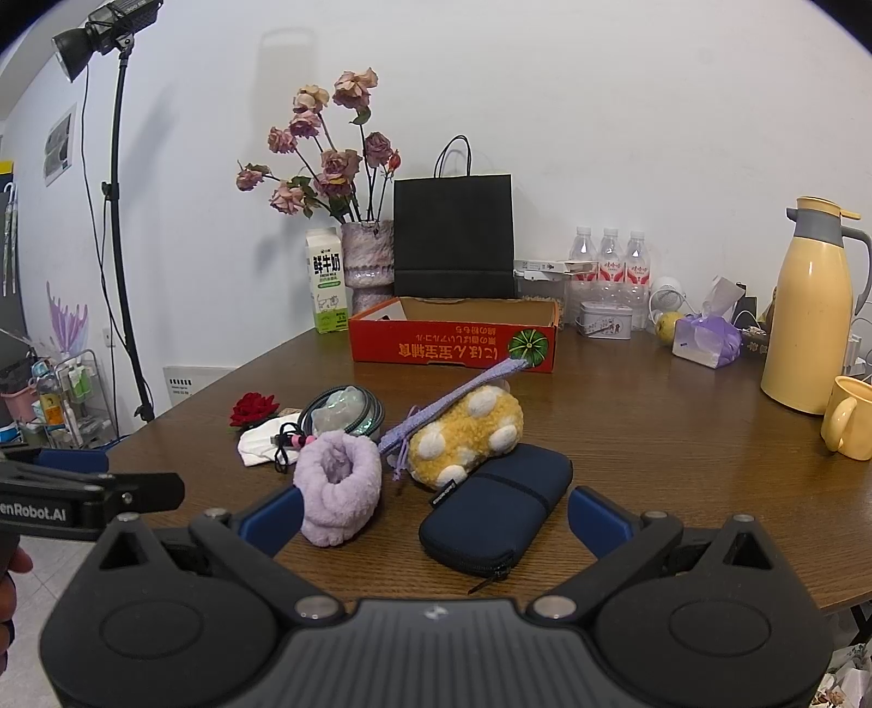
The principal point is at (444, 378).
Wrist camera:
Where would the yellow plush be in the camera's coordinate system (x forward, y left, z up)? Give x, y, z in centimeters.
(31.3, -3.5, -2.6)
